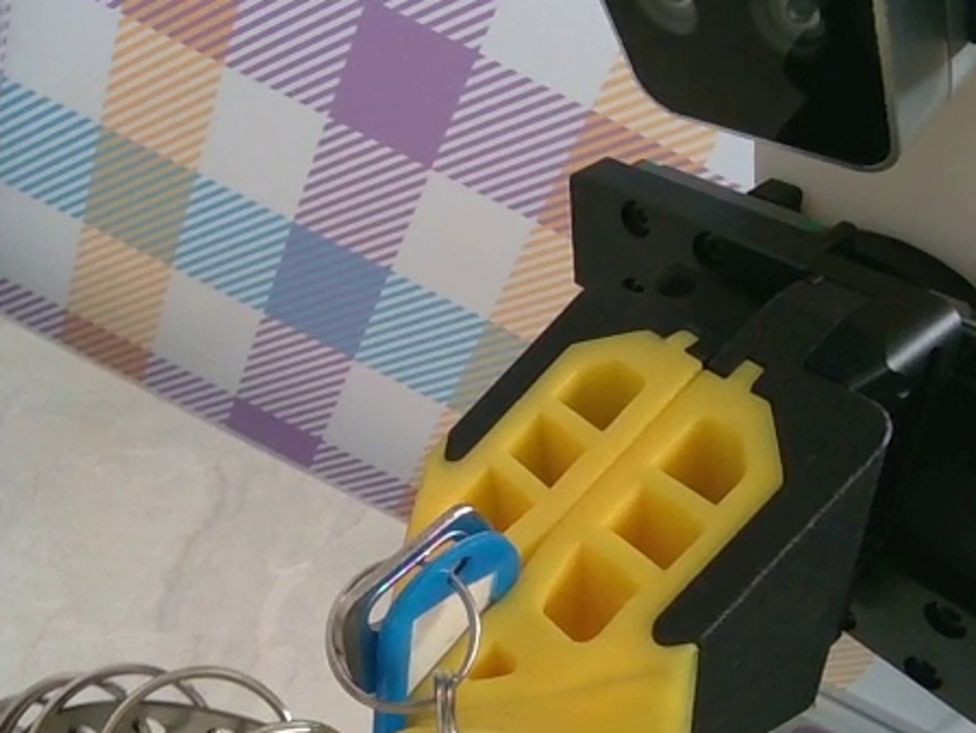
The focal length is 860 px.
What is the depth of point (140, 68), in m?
0.657
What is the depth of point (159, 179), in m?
0.697
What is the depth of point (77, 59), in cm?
66.5
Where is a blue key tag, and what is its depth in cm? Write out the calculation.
Position in the image: (427, 620)
Edge pixels: (374, 677), (504, 537)
Apparent size = √((504 - 374)² + (677 - 537)²) = 191 px
Actual size ≈ 2.3 cm
Depth = focal length · actual size / apparent size = 860 · 2.3 / 191 = 10.4 cm
